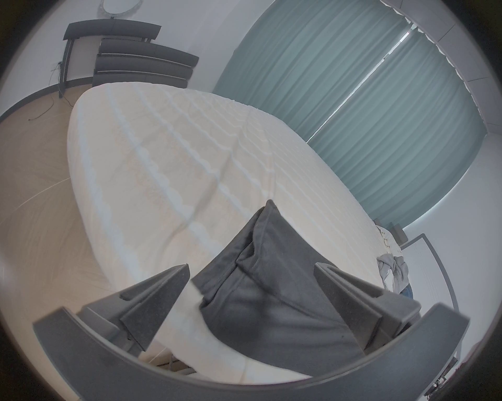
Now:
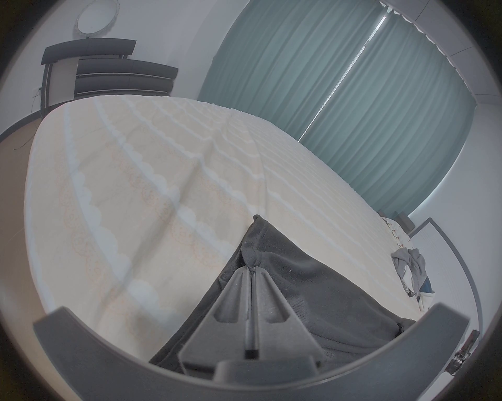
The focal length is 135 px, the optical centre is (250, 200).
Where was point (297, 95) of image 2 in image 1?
[311, 98]
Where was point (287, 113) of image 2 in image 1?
[300, 114]
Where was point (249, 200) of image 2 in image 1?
[263, 187]
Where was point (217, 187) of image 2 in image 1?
[242, 174]
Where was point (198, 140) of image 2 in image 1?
[226, 135]
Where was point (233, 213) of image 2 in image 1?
[252, 193]
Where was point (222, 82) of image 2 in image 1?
[240, 76]
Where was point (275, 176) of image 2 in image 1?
[282, 172]
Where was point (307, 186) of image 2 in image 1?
[307, 184]
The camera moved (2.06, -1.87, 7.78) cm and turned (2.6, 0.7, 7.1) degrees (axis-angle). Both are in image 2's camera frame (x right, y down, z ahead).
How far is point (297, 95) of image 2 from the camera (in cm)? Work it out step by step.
Same point in image 1: (311, 98)
Lens distortion: too large to triangulate
Depth: about 120.1 cm
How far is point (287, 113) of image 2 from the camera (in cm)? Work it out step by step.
Same point in image 1: (300, 114)
Lens distortion: too large to triangulate
Depth: about 133.4 cm
